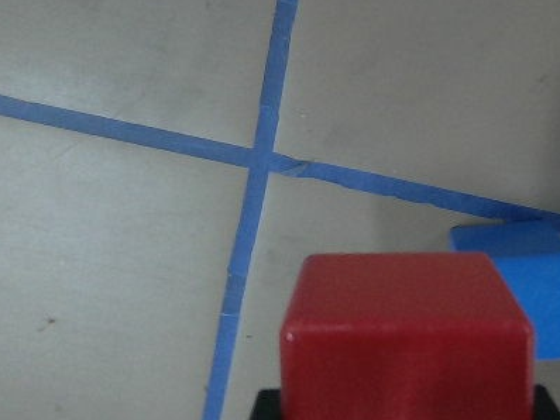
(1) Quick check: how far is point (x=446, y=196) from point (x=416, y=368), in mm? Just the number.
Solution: 197
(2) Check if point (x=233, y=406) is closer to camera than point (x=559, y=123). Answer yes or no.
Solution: No.
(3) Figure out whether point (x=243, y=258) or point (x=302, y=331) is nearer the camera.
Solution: point (x=302, y=331)
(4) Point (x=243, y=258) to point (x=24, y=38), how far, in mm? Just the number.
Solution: 149
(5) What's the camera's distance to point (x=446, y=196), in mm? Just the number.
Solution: 314
